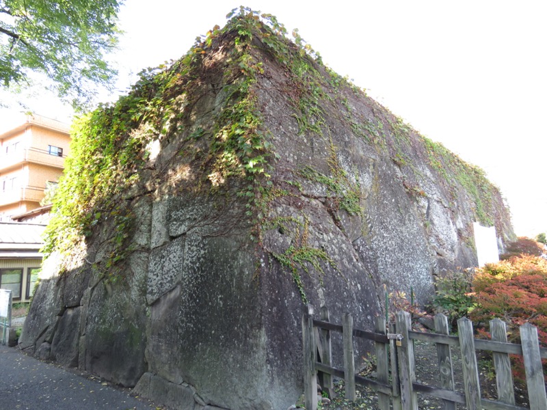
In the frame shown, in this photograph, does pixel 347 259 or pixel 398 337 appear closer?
pixel 398 337

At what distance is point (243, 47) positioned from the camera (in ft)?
17.9

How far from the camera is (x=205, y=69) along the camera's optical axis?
587 cm

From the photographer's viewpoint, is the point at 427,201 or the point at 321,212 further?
the point at 427,201

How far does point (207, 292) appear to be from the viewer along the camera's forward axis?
4422 millimetres

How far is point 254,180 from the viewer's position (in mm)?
4566

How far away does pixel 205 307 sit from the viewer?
4398 mm

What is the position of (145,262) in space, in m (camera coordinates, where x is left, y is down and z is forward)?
(2.01, 0.91, 5.52)

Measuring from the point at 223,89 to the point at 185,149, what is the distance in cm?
110

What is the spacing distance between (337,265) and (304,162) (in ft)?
5.44

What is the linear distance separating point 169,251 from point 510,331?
15.1 feet

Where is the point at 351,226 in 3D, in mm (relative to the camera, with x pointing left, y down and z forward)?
(-1322, 367, 6004)

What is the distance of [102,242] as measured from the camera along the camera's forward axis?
6.43 meters

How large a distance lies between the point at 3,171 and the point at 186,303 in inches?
1284

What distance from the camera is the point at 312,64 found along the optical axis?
702cm

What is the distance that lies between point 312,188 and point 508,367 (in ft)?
10.9

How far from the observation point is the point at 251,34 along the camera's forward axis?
5637 mm

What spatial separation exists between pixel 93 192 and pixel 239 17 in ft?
14.3

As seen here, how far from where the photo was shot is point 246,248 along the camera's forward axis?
4.30 meters

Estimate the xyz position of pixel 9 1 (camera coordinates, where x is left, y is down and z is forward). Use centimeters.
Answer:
(487, -376, 652)

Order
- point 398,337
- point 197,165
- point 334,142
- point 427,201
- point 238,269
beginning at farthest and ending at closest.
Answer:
1. point 427,201
2. point 334,142
3. point 197,165
4. point 238,269
5. point 398,337

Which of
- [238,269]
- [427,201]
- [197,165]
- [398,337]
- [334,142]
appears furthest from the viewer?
[427,201]

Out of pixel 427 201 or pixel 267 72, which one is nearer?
pixel 267 72
